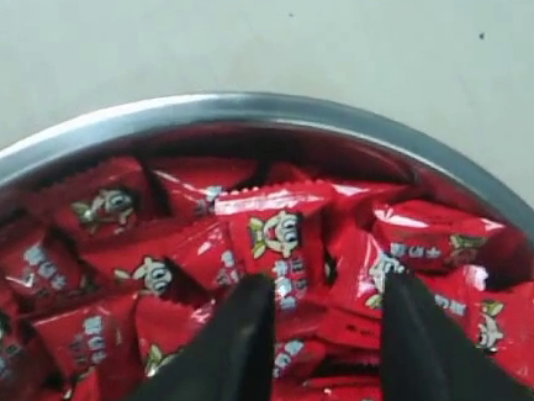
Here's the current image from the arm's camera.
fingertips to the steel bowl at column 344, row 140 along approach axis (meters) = 0.053
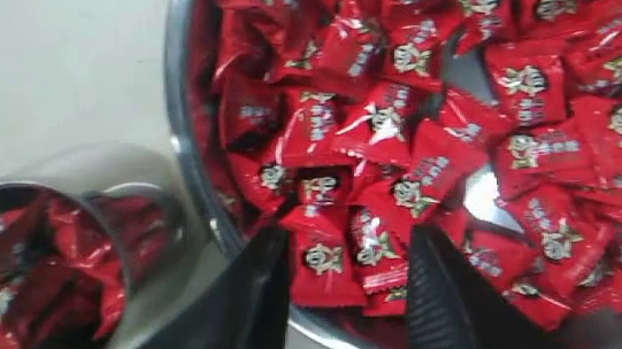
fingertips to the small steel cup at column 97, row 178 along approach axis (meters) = 0.071
